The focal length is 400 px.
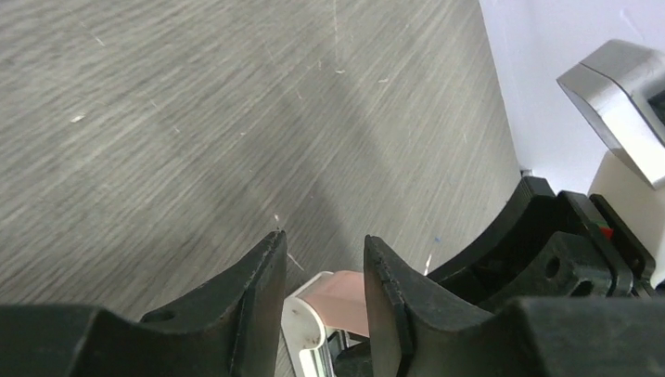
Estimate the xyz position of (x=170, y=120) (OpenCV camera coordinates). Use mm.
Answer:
(-60, -25, 147)

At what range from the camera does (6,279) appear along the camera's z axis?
107 millimetres

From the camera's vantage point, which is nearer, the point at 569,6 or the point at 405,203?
the point at 405,203

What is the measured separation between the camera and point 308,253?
8.06 inches

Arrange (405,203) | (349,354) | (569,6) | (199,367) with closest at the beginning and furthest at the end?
(199,367)
(349,354)
(405,203)
(569,6)

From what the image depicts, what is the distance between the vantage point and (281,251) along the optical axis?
131 mm

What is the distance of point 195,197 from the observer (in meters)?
0.154

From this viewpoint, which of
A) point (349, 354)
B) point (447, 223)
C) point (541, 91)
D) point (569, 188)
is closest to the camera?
point (349, 354)

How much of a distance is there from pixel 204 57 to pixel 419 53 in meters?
0.201

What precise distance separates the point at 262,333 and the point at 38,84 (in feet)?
0.315

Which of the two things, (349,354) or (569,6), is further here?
(569,6)

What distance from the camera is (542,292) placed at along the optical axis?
13.4 cm

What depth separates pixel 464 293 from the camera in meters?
0.184

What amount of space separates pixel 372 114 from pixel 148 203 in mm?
157

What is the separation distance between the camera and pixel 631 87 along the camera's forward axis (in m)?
0.118

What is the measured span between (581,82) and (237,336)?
0.434 feet

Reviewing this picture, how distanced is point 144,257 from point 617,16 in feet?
1.592

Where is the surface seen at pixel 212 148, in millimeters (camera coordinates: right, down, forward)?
(-48, -16, 161)

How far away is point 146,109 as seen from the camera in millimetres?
139

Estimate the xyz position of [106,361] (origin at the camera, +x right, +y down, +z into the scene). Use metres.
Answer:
(-0.021, 0.016, 0.036)

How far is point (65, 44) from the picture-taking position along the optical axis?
0.393 ft

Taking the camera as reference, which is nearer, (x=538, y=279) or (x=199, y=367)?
(x=199, y=367)

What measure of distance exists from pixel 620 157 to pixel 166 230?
165 mm
